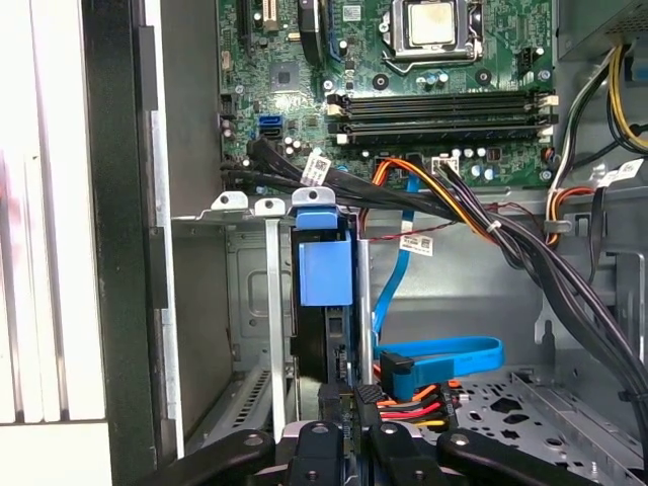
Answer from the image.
**Question:** Tell me the distance between the camera and pixel (x=197, y=149). Report lengths in cm.
**Answer:** About 24 centimetres.

**Question:** Can you tell how far pixel (x=220, y=365) is from the camera? Report lengths in cm.
**Answer:** Roughly 28 centimetres.

**Question:** What's the distance to the disk at (x=324, y=271) from the camera position? Report lengths in cm.
**Answer:** It's about 16 centimetres away.

